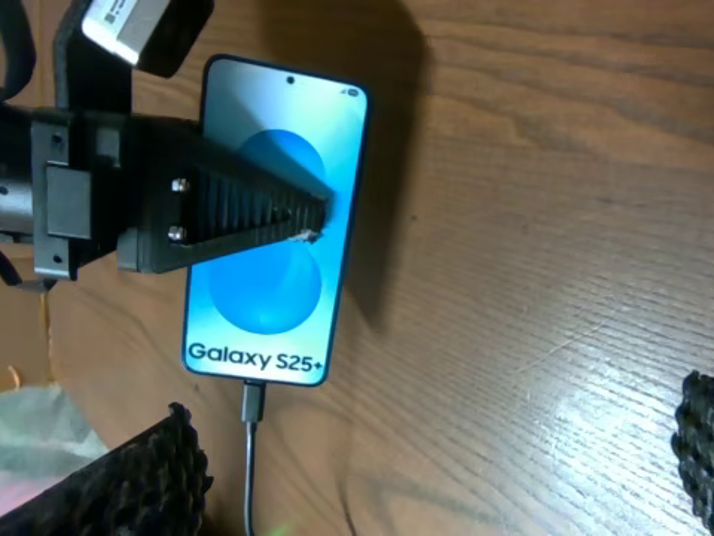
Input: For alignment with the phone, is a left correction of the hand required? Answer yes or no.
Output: Yes.
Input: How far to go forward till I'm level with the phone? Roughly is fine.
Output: 16 cm.
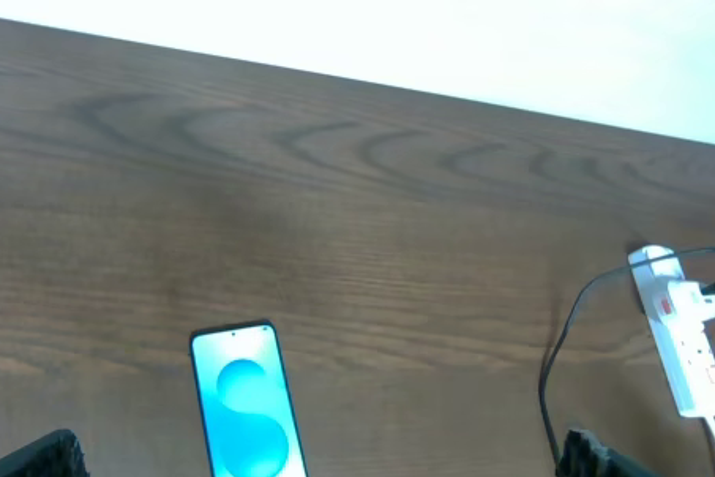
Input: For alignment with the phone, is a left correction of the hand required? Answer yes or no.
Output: Yes.
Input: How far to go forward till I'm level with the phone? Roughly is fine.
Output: 26 cm.
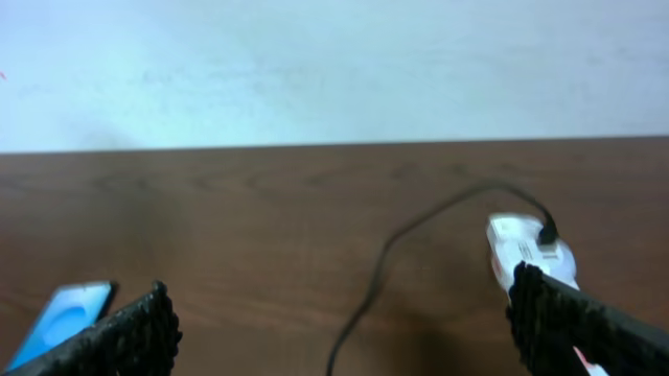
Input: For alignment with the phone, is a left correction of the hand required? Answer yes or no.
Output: Yes.
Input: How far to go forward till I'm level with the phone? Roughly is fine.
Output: 24 cm.
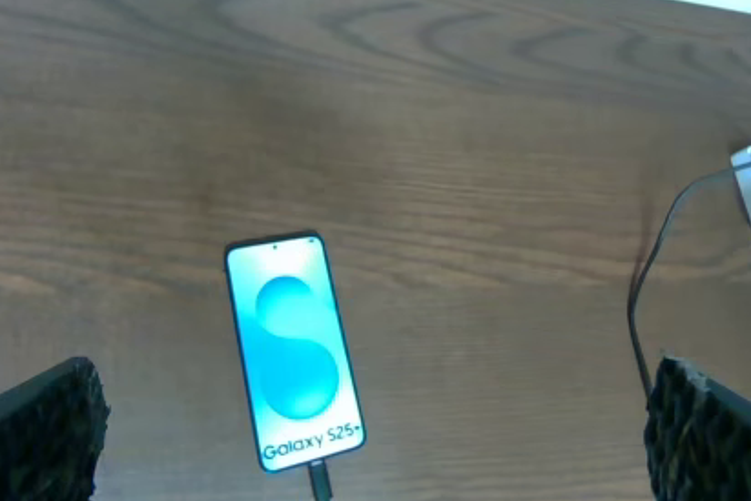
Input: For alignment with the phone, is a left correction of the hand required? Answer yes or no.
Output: Yes.
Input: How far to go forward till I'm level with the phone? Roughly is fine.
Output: 26 cm.
